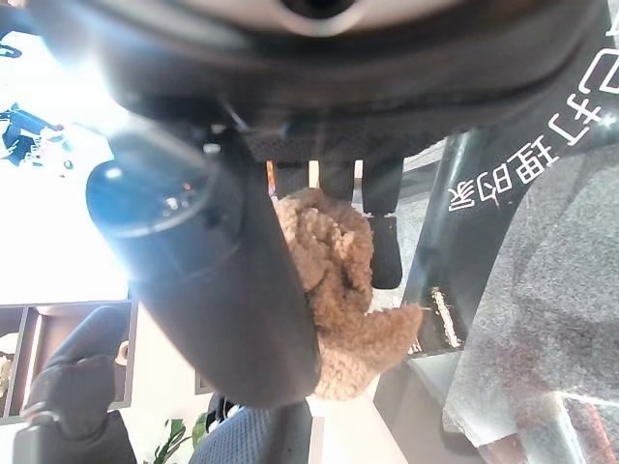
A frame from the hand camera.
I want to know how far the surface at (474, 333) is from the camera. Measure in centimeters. 27cm
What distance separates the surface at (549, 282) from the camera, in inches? 8in
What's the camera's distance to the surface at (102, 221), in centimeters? 5cm
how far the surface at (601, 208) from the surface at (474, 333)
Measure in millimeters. 144mm
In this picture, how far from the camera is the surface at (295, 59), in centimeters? 4cm
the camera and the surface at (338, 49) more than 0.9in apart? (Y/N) Y
